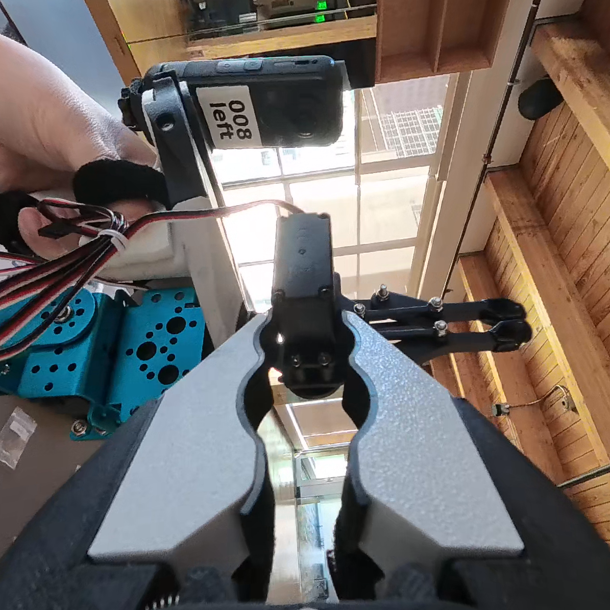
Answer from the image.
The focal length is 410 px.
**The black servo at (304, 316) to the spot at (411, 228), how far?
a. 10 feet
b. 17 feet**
b

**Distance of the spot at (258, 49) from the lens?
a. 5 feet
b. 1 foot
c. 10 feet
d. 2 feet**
c

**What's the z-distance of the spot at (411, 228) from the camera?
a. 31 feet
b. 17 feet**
b

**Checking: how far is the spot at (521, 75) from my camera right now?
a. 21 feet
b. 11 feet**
b

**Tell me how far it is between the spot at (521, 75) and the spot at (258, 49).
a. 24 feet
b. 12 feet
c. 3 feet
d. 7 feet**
d

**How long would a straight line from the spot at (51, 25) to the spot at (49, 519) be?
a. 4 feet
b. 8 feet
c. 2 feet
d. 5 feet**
d

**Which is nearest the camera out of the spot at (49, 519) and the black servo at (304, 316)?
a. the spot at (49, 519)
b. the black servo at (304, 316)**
a

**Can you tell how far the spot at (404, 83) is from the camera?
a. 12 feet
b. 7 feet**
a

